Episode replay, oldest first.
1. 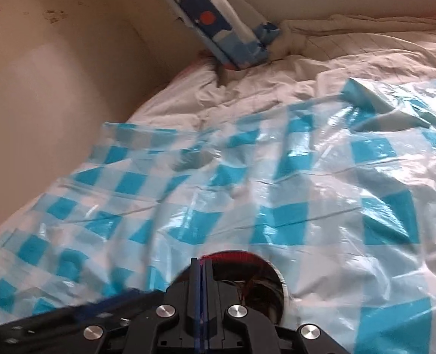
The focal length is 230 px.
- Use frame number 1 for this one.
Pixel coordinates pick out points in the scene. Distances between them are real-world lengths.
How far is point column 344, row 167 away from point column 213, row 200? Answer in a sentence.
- Measured in 3D, the distance from point column 344, row 167 to point column 213, row 200 is 178 millimetres.
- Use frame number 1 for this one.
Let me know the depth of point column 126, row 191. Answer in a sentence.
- The distance between the camera and point column 126, row 191 comes out to 438 millimetres.
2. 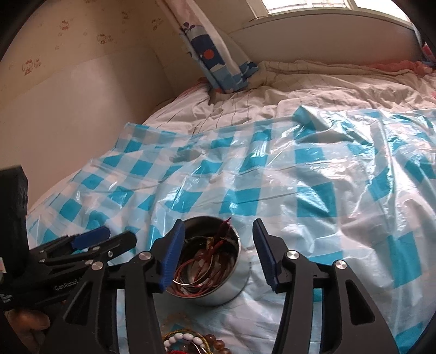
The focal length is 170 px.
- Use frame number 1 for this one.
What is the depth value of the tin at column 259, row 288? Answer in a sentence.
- The tin at column 259, row 288 has a depth from the camera of 151 millimetres.
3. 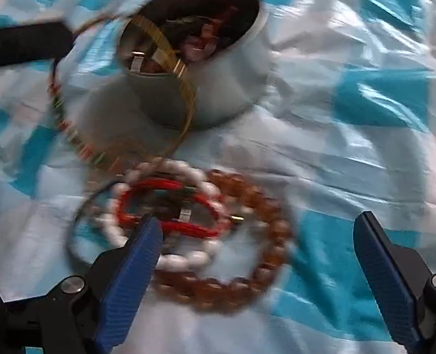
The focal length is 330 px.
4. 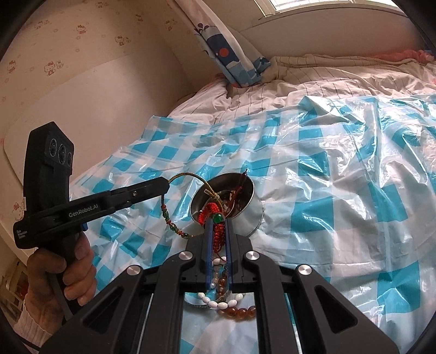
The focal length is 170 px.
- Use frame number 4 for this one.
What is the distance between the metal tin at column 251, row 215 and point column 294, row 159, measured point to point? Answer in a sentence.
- A straight line from the metal tin at column 251, row 215 to point column 294, row 159 would be 149 millimetres long.
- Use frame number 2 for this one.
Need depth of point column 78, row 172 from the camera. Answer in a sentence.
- The camera is separated from point column 78, row 172 by 387 millimetres.
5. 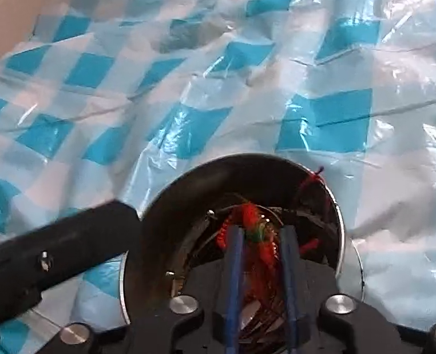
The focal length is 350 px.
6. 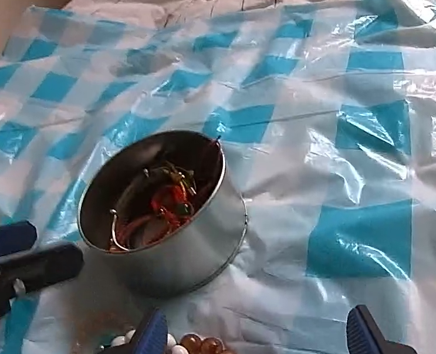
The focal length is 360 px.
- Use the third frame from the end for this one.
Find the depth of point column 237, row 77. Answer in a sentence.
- The z-distance from the camera to point column 237, row 77 is 793 millimetres.
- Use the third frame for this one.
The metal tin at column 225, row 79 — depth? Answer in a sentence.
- The distance between the lens and the metal tin at column 225, row 79 is 171 millimetres.
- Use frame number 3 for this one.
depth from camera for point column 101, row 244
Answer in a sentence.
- Along the camera's viewing axis, point column 101, row 244 is 157 millimetres out.
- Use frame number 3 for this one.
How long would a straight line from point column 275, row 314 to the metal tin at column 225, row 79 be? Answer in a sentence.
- The distance from point column 275, row 314 to the metal tin at column 225, row 79 is 120 millimetres.
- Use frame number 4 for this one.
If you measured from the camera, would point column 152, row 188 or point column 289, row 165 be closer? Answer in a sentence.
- Of the two, point column 152, row 188 and point column 289, row 165, the one nearest the camera is point column 152, row 188.
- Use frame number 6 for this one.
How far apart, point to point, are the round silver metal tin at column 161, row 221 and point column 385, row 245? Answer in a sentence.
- Point column 385, row 245 lies at a distance from the round silver metal tin at column 161, row 221 of about 135 millimetres.
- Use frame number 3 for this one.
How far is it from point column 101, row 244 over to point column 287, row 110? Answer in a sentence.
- As the crow flies, point column 101, row 244 to point column 287, row 110 is 127 millimetres.
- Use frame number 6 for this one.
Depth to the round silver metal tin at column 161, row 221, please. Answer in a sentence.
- The depth of the round silver metal tin at column 161, row 221 is 226 millimetres.
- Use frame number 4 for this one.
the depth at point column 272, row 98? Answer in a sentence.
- The z-distance from the camera to point column 272, row 98 is 611 millimetres.
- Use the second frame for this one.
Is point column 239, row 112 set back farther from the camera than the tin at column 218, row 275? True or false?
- True.
